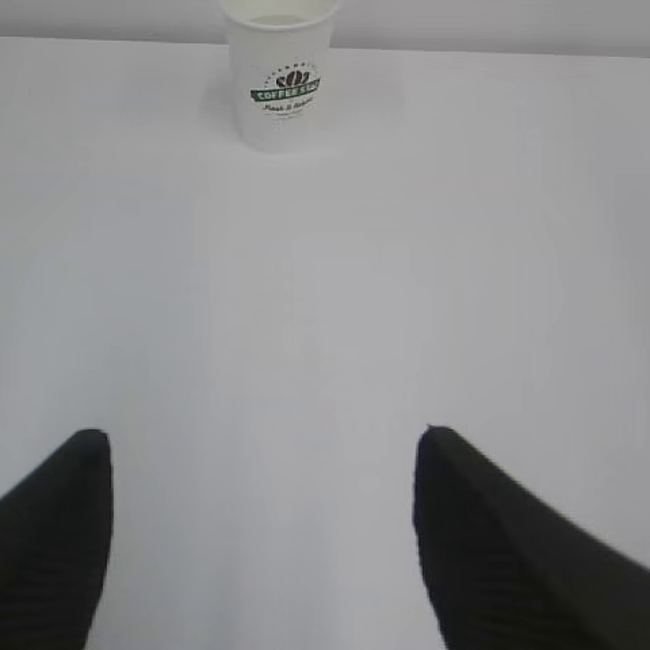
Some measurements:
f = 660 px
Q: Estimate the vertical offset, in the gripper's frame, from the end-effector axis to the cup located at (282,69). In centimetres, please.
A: 5.7 centimetres up
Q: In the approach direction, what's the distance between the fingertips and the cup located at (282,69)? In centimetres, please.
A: around 39.7 centimetres
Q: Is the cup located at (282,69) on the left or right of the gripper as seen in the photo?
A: right
